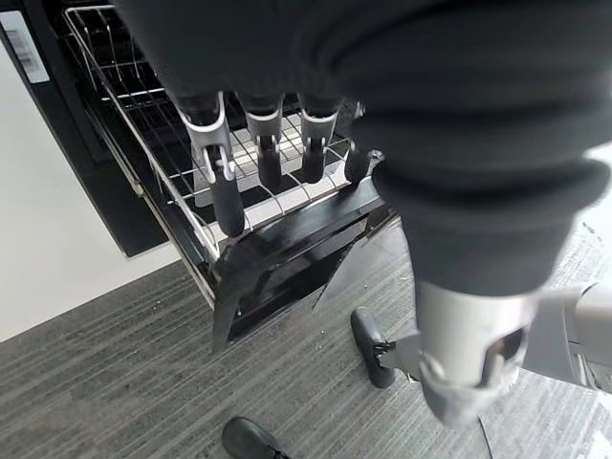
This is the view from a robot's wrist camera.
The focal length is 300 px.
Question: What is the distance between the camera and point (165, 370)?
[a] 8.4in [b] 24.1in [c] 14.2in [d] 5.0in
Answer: b

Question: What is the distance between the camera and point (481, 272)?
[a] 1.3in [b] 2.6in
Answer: b

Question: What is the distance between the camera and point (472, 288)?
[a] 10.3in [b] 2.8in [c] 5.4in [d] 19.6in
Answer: b

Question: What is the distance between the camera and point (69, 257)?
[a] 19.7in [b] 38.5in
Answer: a

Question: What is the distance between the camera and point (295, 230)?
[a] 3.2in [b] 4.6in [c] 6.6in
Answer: c

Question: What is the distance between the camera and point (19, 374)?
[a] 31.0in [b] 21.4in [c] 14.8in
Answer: b

